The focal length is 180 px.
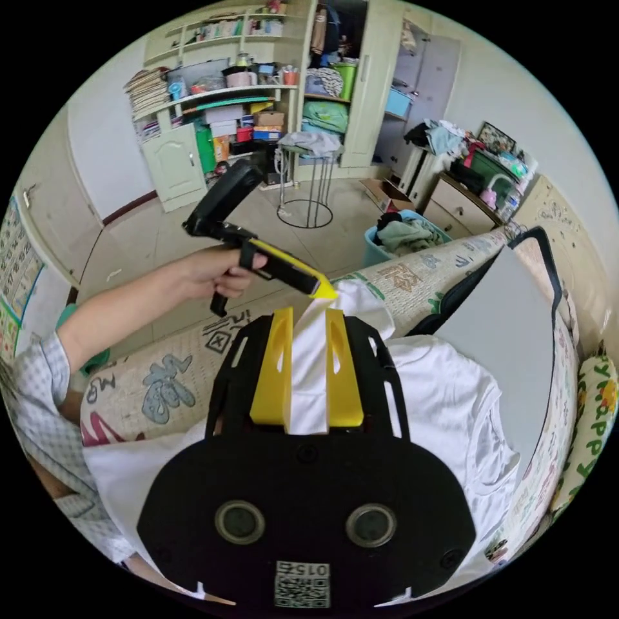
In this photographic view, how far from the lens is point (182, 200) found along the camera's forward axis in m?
1.18

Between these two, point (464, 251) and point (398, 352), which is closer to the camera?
point (398, 352)

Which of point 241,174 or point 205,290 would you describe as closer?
point 241,174

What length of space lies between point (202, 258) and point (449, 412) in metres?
0.38

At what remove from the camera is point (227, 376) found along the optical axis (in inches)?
2.86

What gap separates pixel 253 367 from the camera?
0.08 meters

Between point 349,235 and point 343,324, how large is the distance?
3.987ft

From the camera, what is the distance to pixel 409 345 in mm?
219

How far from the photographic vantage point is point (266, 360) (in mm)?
80

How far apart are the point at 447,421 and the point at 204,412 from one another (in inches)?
12.63

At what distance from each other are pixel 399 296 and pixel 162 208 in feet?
6.85

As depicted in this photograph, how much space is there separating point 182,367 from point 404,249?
852mm

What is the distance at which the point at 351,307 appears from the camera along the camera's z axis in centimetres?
26.6

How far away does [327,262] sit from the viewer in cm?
101.6

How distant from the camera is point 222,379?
71 millimetres

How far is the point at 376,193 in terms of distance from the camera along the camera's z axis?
132.1 cm

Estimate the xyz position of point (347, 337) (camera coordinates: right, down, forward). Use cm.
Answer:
(1.9, 1.2, 9.4)

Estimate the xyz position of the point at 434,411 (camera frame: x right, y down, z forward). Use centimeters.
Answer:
(17.0, 13.4, 19.6)

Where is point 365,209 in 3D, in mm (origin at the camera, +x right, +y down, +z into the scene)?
(468, -899, 1382)

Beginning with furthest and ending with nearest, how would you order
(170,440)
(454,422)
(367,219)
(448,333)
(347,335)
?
1. (367,219)
2. (448,333)
3. (454,422)
4. (170,440)
5. (347,335)

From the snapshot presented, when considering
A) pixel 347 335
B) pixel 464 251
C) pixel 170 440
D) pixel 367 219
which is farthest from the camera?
pixel 367 219

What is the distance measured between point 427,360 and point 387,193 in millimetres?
1748

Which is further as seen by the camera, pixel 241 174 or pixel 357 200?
pixel 357 200
